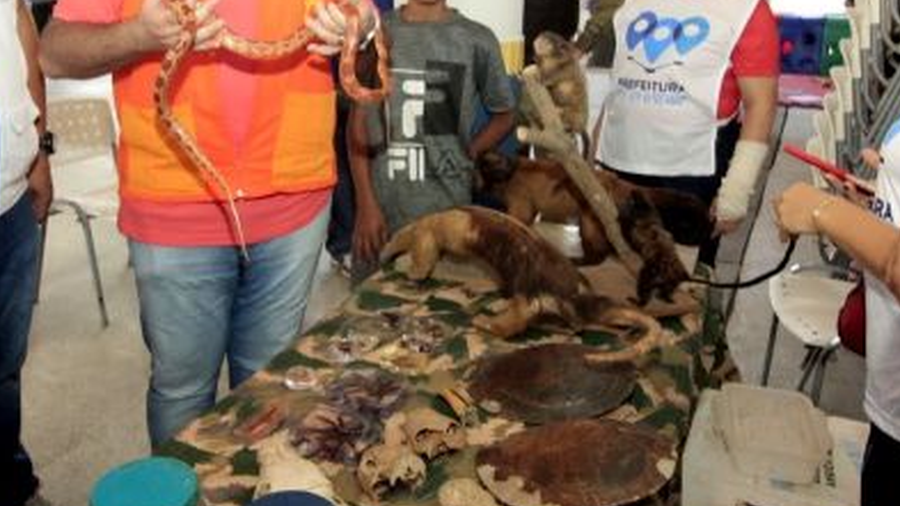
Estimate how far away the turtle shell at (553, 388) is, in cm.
150.7
